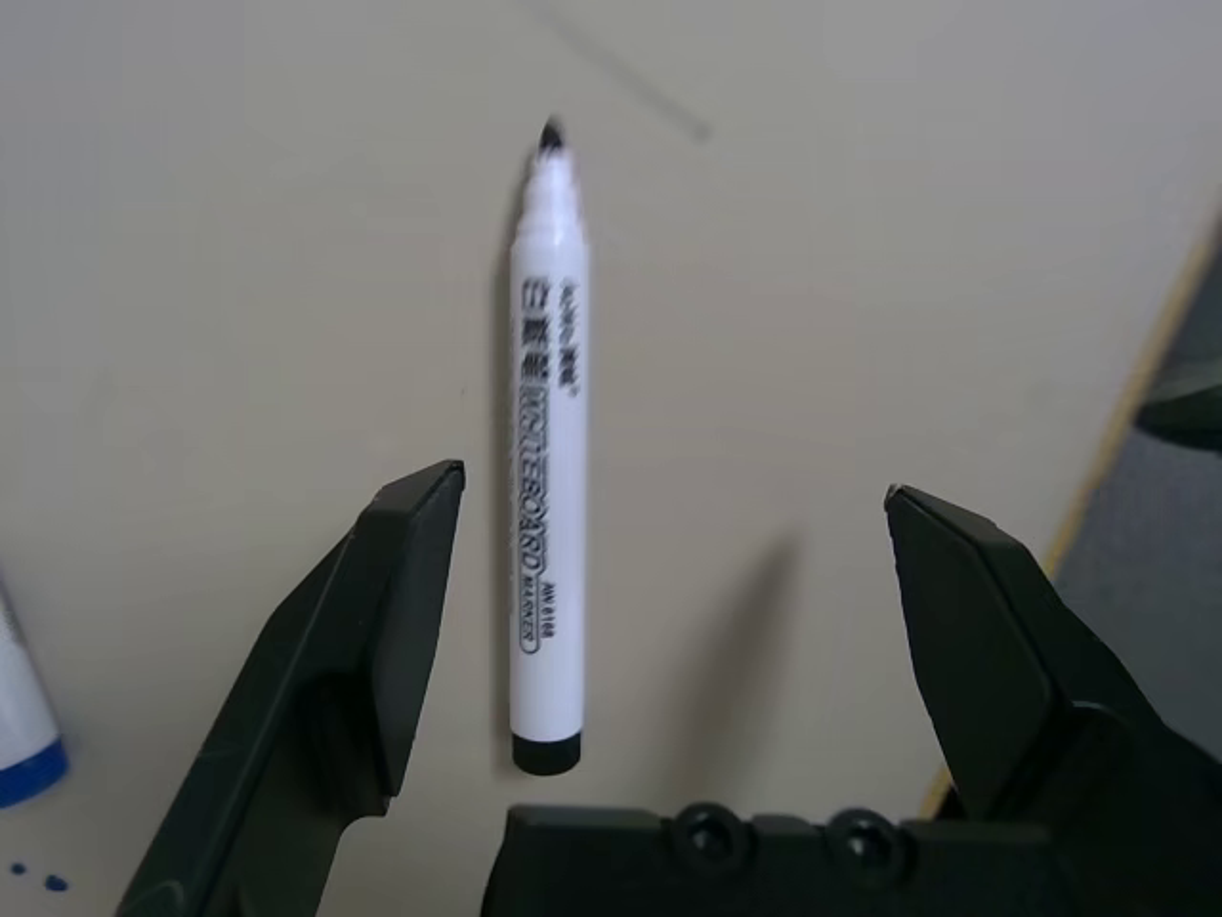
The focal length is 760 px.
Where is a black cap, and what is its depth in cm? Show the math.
Location: (547, 755)
Endpoints: (514, 756), (579, 752)
Size in pixels = √((579 - 514)² + (756 - 752)²) = 65 px
Real size ≈ 1.4 cm
Depth = focal length · real size / size in pixels = 760 · 1.4 / 65 = 16.4 cm
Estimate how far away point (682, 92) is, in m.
0.141
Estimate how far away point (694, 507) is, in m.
0.155
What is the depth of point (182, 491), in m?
0.144
